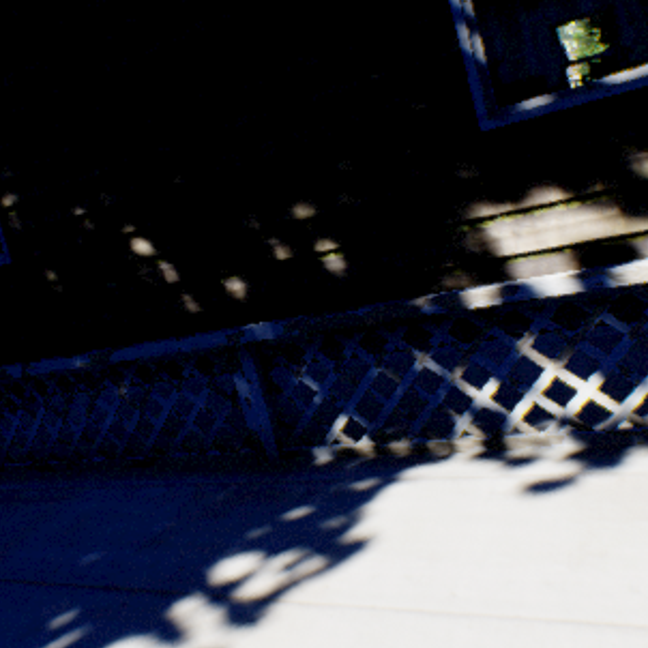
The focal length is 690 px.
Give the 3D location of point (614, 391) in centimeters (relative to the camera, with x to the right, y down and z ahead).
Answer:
(194, 43, 514)

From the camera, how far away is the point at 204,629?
3.42 m

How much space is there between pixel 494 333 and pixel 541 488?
0.93m

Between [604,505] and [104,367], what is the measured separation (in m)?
3.77

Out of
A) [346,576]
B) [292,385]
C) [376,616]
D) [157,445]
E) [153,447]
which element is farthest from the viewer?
[157,445]

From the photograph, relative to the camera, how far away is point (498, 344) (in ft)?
22.4

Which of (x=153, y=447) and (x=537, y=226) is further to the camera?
(x=153, y=447)

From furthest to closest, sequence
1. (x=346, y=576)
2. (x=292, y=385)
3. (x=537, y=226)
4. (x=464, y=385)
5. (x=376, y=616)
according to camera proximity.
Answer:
(x=292, y=385) → (x=464, y=385) → (x=537, y=226) → (x=346, y=576) → (x=376, y=616)

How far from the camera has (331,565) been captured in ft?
12.3

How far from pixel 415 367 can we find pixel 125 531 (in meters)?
2.24

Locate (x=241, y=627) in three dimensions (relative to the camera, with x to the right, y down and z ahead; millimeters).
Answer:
(-420, 1423, 3382)

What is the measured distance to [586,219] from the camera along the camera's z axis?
400 cm

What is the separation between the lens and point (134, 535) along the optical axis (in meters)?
4.57

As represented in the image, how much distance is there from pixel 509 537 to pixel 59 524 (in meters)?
3.19

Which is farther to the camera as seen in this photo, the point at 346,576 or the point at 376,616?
the point at 346,576

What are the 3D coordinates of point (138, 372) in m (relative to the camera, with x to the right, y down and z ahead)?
(-1.56, 0.39, 5.57)

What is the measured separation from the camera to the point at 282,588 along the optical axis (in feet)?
11.9

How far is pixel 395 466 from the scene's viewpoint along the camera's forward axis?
15.5 feet

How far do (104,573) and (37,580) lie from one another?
48 centimetres

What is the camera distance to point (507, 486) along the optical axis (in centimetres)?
417

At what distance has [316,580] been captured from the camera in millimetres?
3640

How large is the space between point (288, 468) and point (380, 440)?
69cm

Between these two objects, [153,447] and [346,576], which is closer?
[346,576]
